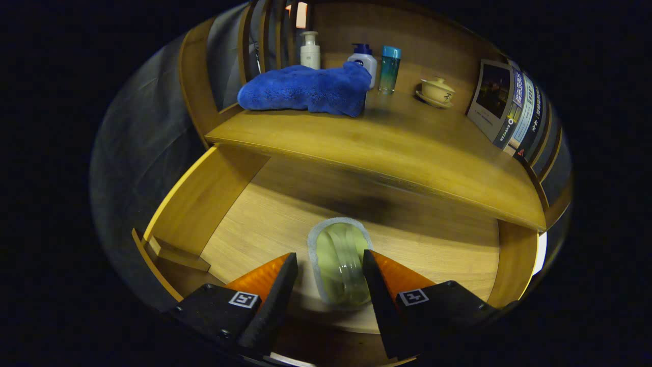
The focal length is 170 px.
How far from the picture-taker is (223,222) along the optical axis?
0.22 m

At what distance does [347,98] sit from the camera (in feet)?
0.51

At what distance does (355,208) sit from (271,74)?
25.2 centimetres

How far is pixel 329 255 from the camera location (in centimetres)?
15.1

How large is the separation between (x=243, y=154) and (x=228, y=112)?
82mm

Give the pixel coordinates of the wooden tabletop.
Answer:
(407,148)

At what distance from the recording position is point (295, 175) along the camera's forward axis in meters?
0.29

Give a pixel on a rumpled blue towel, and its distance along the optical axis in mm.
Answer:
(305, 92), 154 mm

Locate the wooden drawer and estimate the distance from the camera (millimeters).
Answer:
(204, 204), 184 millimeters

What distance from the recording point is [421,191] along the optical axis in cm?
12.1

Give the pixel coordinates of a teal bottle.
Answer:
[390, 69]

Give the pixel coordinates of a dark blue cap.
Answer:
(362, 50)

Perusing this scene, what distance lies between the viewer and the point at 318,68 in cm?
28.5

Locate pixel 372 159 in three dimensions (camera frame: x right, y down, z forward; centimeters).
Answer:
(3.6, -3.0, 13.6)

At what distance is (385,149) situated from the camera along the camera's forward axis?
14.6cm

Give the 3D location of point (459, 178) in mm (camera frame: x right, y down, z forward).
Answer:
(124, -13, 123)

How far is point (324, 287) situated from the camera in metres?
0.13

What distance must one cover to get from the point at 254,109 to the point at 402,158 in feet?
0.68

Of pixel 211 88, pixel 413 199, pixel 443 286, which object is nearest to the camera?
pixel 443 286

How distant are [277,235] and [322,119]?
0.596 feet

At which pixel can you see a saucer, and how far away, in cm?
(433, 103), 26.0 cm

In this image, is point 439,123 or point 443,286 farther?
point 439,123

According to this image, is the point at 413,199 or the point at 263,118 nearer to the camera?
the point at 263,118
